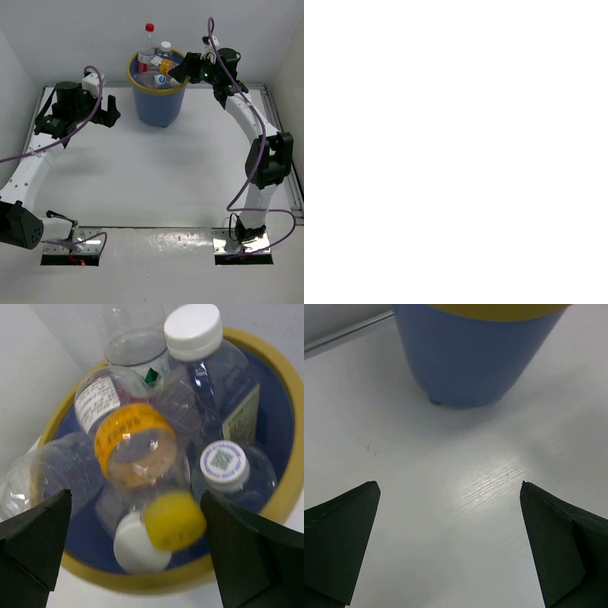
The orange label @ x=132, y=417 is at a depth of 16.3cm.
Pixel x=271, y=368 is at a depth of 19.5cm.
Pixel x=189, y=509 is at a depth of 13.2cm.
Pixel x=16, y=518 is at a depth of 9.7cm.
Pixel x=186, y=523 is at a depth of 13.0cm.
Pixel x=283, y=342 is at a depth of 33.7cm.
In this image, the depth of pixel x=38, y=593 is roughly 9.7cm.
